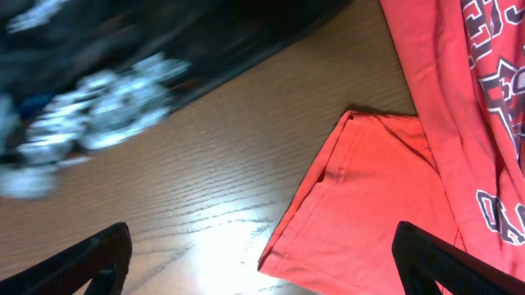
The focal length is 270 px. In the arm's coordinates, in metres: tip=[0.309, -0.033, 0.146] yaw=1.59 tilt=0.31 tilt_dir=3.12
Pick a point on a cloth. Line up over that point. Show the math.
Cloth: pixel (425, 171)
Where the gripper would land: (258, 163)
Offset right in the image ~ 0.157 m
Offset up in the image ~ -0.007 m
Image right, in the arm's axes = (cos(yaw), sin(yaw)) = (cos(1.59), sin(1.59)) = (-0.019, 1.000)
Image up, in the arm's axes = (-sin(yaw), cos(yaw)) = (-1.000, -0.019)
Move = offset right * image right + offset up * image up = 0.157 * (-0.019, 1.000) + (-0.007) * (-1.000, -0.019) = (0.004, 0.157) m
Goal = tip + move = (0.309, -0.033) + (0.004, 0.157) = (0.313, 0.124) m
Length of the move = sqrt(0.004**2 + 0.157**2) = 0.157 m
Lined up before the move (within 0.02 m)? 0.157 >= 0.02, so no
